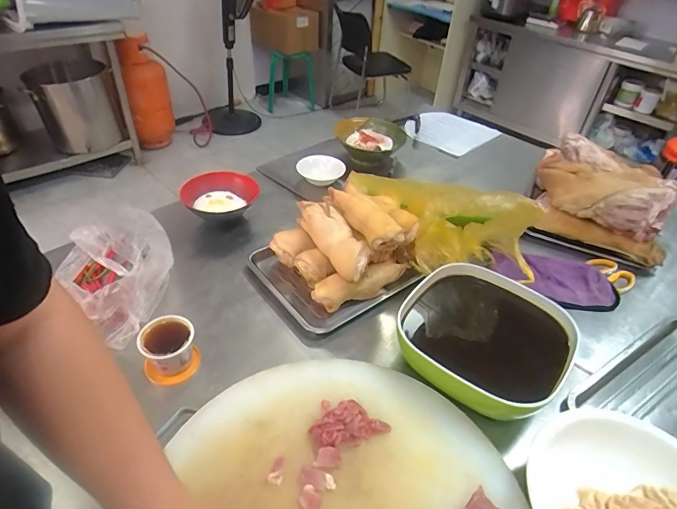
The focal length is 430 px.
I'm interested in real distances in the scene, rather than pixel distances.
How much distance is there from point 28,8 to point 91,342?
253.5cm

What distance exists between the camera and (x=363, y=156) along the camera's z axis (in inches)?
49.36

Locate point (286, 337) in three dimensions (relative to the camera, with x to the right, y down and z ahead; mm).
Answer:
(-91, 145, 746)

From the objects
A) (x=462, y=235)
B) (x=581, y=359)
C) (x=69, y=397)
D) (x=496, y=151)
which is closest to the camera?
(x=69, y=397)

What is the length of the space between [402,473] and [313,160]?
856 mm

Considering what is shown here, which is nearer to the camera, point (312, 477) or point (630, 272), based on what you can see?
point (312, 477)

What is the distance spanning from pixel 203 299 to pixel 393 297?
366 millimetres

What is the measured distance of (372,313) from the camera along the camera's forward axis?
0.814 metres

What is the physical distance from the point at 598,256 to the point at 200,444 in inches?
35.26

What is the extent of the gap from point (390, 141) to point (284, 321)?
2.435 ft

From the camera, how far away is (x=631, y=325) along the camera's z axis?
2.651 ft

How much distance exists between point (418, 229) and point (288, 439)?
1.475ft

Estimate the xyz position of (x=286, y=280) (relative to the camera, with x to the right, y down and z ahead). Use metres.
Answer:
(-0.105, 0.053, 0.871)

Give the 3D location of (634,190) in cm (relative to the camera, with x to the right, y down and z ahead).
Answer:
(62.6, -13.6, 90.8)

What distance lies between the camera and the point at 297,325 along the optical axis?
30.13 inches

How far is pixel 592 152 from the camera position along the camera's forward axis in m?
1.074

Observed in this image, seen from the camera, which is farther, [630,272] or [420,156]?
[420,156]

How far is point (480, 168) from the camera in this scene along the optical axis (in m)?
1.283

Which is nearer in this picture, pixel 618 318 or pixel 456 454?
pixel 456 454

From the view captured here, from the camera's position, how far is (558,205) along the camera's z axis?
99.4 centimetres

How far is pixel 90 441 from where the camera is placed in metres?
0.384

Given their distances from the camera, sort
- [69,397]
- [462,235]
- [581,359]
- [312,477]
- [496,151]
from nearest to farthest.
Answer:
[69,397] → [312,477] → [581,359] → [462,235] → [496,151]

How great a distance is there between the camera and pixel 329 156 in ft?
3.903
